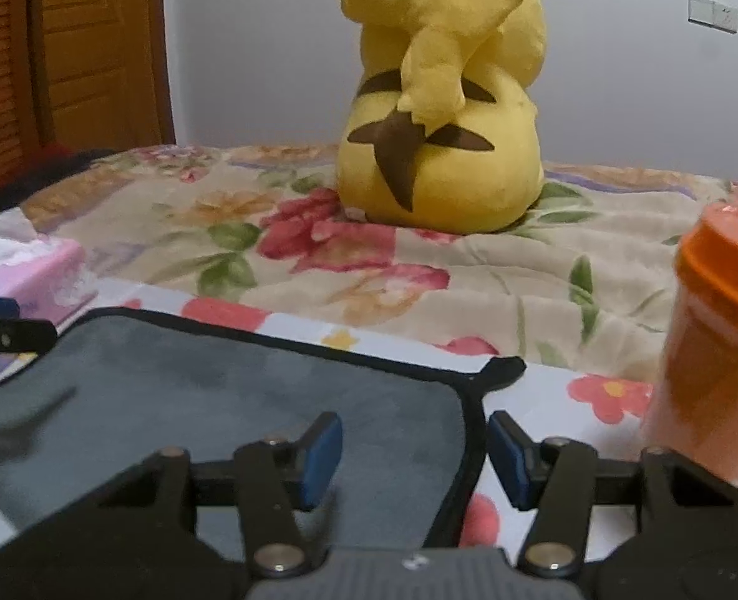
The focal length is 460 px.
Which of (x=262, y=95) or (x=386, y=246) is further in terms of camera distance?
(x=262, y=95)

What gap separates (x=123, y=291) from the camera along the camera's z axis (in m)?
0.383

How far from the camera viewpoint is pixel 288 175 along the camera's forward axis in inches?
28.64

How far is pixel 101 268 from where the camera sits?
490 millimetres

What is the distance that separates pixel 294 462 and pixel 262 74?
1.759m

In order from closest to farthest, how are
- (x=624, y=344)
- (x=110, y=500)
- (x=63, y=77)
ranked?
(x=110, y=500) < (x=624, y=344) < (x=63, y=77)

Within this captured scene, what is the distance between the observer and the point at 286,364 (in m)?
0.274

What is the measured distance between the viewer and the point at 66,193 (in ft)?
2.149

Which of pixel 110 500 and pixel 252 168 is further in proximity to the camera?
pixel 252 168

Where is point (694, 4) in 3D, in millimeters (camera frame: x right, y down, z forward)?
(958, -930, 926)

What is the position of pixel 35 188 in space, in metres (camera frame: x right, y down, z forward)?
(-0.619, -0.205, 0.669)

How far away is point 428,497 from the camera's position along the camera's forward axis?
185 mm

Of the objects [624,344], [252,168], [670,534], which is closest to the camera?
[670,534]

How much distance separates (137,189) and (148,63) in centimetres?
126.3

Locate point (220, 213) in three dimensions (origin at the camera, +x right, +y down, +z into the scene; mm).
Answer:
(-204, -117, 601)

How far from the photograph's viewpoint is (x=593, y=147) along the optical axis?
130.1 centimetres

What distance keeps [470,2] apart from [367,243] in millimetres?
266

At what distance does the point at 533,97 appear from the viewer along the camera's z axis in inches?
51.07

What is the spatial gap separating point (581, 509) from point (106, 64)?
1.888 meters

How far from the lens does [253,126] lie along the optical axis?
1.693m

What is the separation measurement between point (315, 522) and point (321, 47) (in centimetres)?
160.5

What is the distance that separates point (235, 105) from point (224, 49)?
239mm

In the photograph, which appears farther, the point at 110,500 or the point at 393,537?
the point at 393,537
